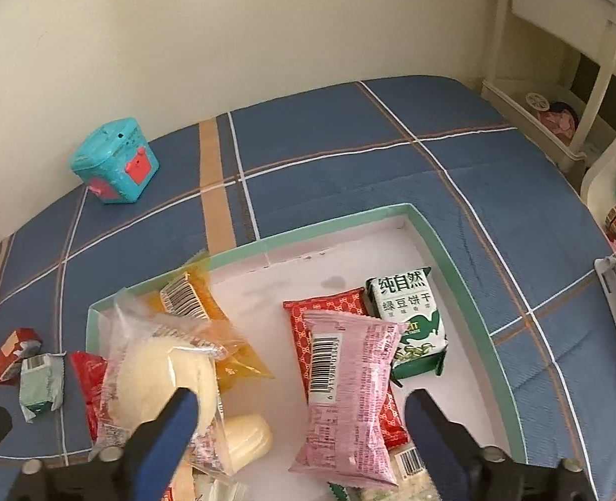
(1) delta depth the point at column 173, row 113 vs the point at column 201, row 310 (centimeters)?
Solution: 19.5 cm
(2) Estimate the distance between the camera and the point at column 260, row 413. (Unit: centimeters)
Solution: 18.3 cm
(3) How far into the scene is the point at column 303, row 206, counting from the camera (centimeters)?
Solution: 27.8 cm
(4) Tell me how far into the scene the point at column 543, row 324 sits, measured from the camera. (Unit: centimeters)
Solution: 19.5 cm
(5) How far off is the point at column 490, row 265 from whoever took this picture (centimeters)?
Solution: 22.9 cm
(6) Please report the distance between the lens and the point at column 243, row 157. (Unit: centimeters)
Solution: 32.9 cm
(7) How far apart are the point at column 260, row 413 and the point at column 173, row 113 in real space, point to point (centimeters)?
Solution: 39.6 cm
